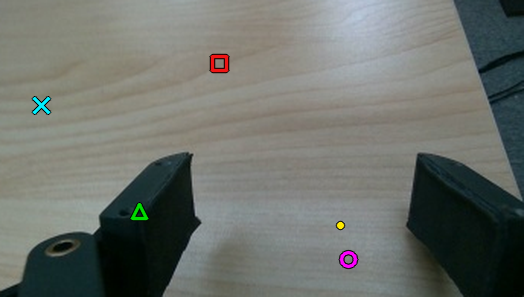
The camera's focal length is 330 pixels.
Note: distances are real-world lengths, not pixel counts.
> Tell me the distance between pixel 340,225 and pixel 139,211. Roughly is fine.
About 0.07 m.
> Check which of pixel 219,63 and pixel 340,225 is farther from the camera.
Pixel 219,63.
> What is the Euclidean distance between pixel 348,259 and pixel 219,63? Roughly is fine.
About 0.11 m.
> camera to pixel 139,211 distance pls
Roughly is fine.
About 0.07 m.
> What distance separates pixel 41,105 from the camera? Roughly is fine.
About 0.18 m.
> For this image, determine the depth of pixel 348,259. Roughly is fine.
About 0.10 m.
